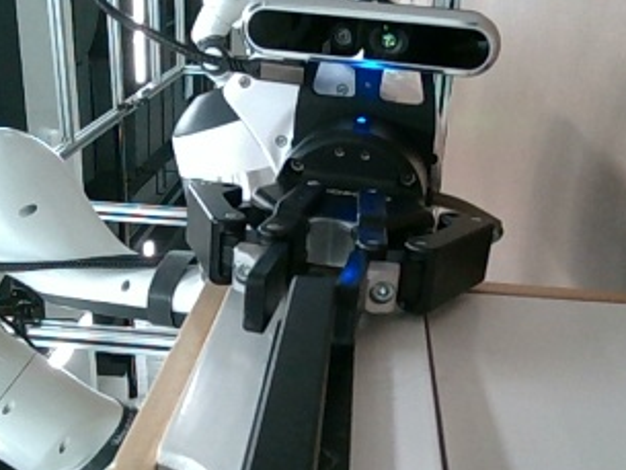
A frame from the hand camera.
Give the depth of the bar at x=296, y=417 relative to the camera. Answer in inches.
6.8 inches
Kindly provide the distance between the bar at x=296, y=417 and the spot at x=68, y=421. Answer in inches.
23.1 inches
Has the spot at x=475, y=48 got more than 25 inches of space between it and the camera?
No
